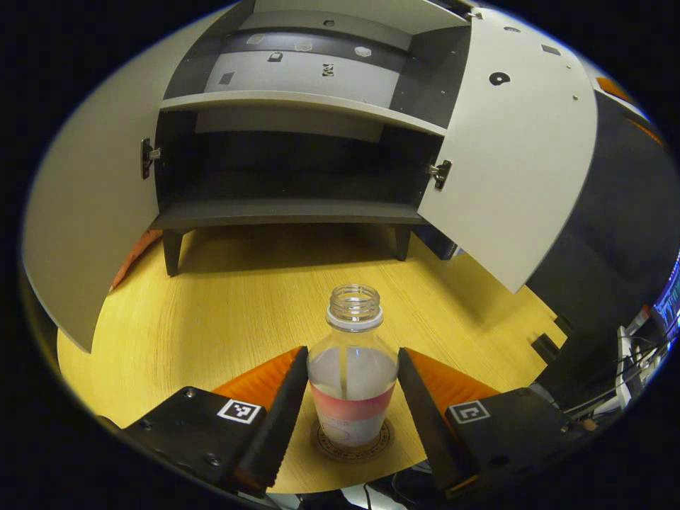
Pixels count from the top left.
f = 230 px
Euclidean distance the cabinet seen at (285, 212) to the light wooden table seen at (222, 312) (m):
0.189
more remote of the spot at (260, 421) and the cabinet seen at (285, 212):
cabinet seen at (285, 212)
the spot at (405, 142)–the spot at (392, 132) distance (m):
0.080
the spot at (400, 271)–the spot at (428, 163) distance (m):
0.246
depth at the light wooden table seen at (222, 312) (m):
0.287
